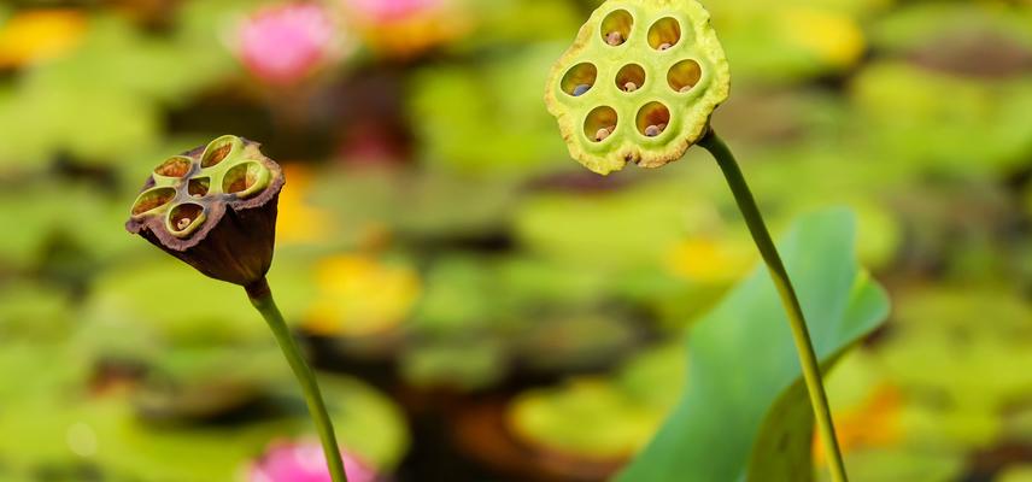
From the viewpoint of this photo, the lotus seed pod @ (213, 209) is 97 centimetres away.
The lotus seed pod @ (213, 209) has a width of 6 centimetres.
